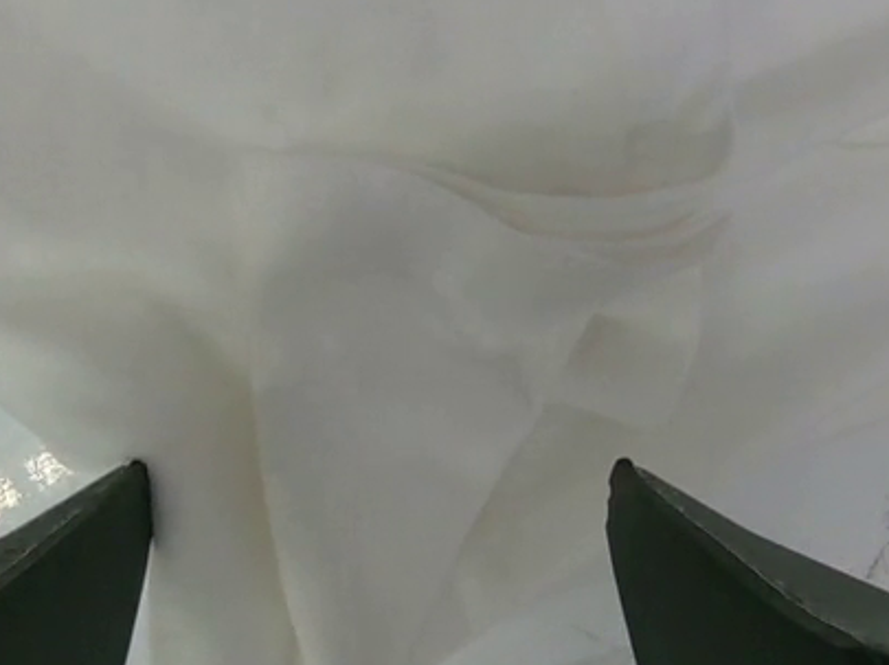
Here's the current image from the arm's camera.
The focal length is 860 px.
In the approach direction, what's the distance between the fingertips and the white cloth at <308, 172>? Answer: Approx. 2.3 in.
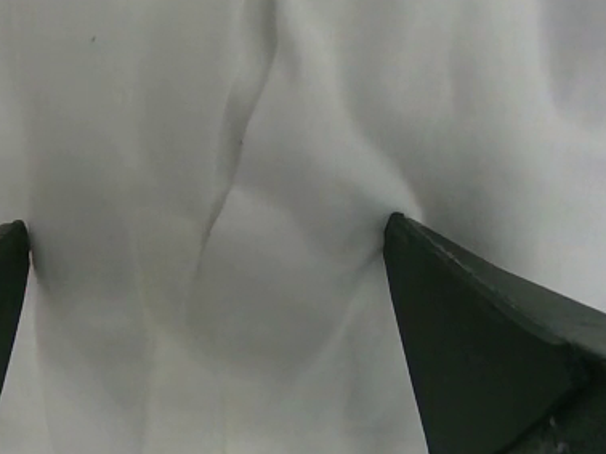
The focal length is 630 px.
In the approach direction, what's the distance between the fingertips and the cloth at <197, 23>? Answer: Approx. 1.5 in.
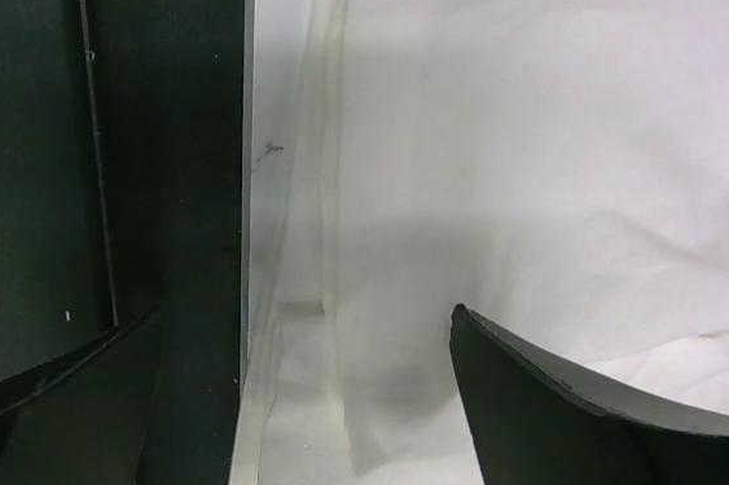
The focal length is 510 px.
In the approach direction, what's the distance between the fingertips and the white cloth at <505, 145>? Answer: Approx. 1.4 in.
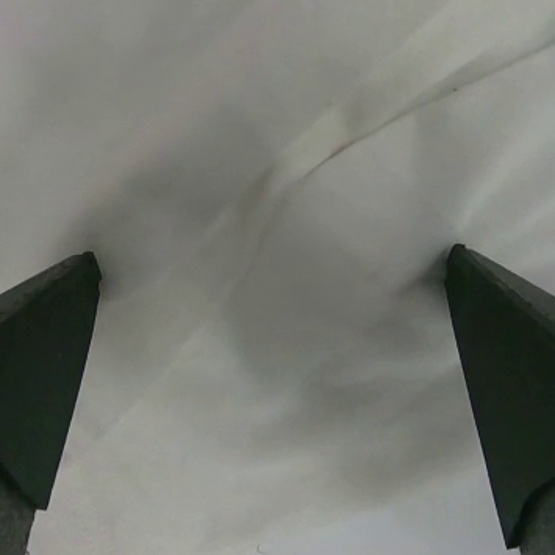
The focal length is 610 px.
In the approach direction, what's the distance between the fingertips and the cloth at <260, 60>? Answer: Approx. 1.3 in.
